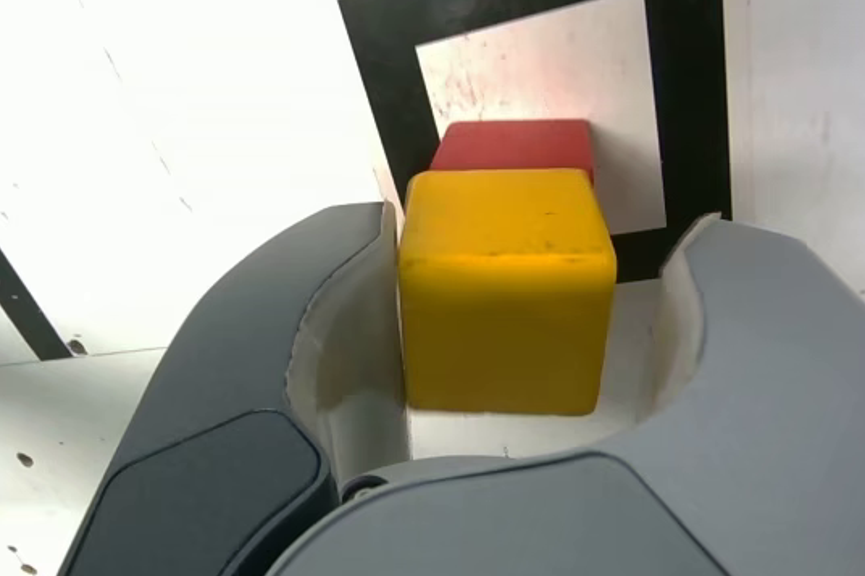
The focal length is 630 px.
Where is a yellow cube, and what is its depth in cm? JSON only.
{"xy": [507, 258], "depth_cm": 10.9}
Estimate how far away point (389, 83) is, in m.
0.187
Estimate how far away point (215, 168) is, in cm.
21.5
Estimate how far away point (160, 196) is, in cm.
22.5
